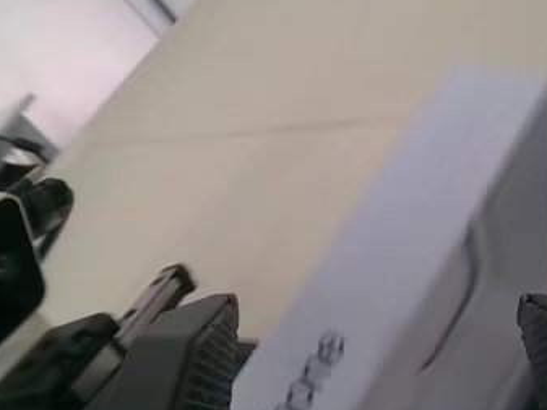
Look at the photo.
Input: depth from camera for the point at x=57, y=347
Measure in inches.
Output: Maybe 8.2 inches.
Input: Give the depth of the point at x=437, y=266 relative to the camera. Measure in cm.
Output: Somewhere near 12.2 centimetres.
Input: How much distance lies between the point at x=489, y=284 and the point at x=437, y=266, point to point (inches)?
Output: approx 1.1 inches
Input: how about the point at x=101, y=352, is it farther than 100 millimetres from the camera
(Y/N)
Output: Y
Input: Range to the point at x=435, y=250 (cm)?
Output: 12.4 centimetres or so.
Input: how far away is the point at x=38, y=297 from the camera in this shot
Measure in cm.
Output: The point at x=38, y=297 sits about 20.8 centimetres away.
